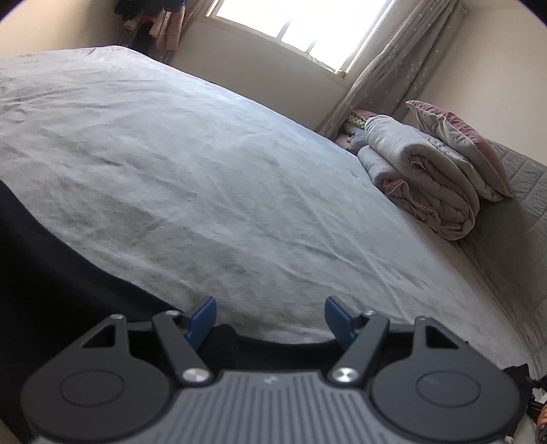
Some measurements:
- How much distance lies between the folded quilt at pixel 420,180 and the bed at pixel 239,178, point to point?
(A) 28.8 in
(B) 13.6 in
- A
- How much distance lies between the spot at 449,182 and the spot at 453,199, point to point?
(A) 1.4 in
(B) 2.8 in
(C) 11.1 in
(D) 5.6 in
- B
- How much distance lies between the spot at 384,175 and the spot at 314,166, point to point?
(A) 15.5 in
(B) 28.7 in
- A
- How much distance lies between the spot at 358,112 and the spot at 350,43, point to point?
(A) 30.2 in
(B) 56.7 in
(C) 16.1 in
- A
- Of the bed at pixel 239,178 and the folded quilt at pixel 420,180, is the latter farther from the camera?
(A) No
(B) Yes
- B
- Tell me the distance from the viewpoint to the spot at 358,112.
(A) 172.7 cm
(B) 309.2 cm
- A
